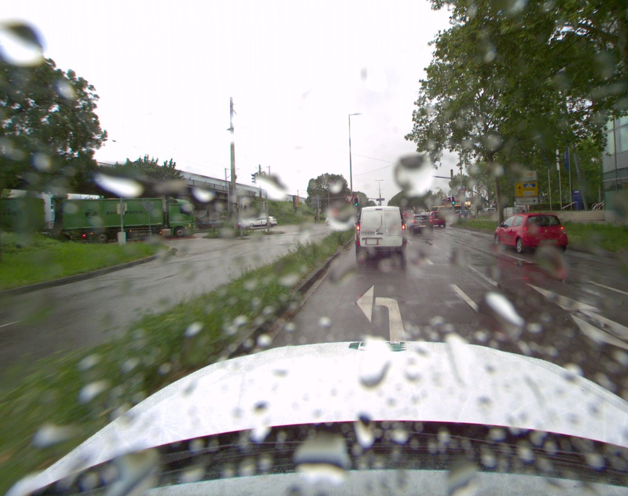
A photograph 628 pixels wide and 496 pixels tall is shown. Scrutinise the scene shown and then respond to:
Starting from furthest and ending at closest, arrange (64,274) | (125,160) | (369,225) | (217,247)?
(125,160)
(217,247)
(64,274)
(369,225)

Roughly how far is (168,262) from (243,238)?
1287 centimetres

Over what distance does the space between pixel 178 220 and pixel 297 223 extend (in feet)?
131

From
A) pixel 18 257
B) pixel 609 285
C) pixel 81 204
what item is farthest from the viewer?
pixel 81 204

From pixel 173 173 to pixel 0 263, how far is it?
2795 inches

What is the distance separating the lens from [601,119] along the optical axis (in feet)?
45.5

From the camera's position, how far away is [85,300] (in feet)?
28.5

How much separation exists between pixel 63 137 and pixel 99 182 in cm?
207

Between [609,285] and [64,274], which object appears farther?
[64,274]

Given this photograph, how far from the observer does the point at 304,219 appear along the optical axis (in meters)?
79.2

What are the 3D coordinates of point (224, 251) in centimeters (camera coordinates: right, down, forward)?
(-448, 9, 1937)

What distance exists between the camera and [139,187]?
4411cm

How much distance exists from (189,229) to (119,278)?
82.8 ft

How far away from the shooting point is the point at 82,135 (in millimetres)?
14031

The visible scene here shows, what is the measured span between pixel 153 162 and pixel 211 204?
69.3 ft

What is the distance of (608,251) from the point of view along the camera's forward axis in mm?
10064

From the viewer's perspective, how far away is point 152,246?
2105 centimetres

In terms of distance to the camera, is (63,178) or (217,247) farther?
(217,247)

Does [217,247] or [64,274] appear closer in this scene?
[64,274]

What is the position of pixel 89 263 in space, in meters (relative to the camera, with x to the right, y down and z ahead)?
(-8.20, 0.45, 14.86)

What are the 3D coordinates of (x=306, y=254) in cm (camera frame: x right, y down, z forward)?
(-12, 15, 1013)

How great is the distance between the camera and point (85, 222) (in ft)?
108

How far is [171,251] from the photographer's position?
21.4 m
